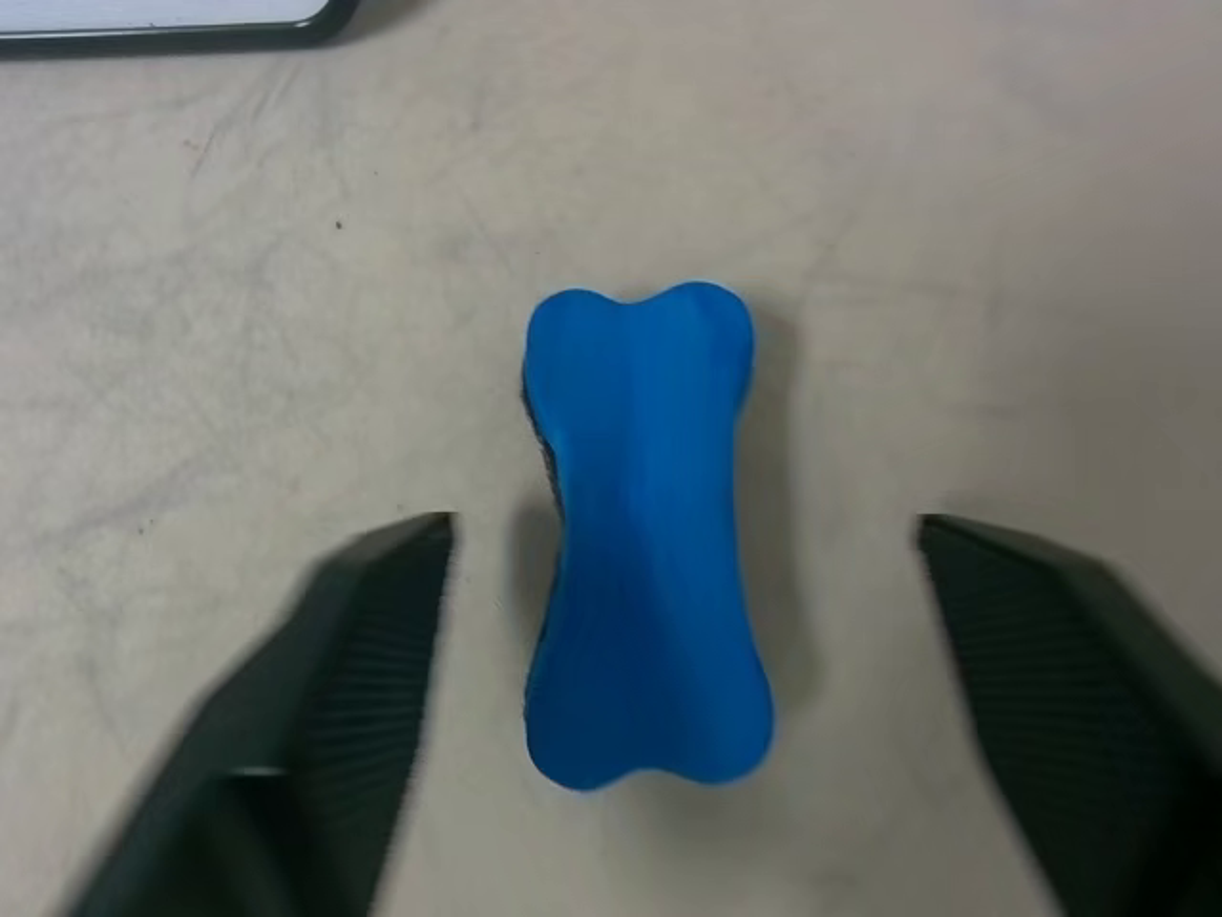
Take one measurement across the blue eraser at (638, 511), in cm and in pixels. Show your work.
Actual size ≈ 6.7 cm
Edges: (627, 303), (652, 769)
Size in the image = √((652 − 627)² + (769 − 303)²) = 467 px
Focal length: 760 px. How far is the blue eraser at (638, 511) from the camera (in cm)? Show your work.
Distance = focal length × actual size / size in the image = 760 × 6.7 / 467 = 10.9 cm
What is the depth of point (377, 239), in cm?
13.2
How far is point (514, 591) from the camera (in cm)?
11.9
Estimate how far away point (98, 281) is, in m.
0.129
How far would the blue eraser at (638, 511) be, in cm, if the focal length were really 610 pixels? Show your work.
Distance = focal length × actual size / size in the image = 610 × 6.7 / 467 = 8.8 cm
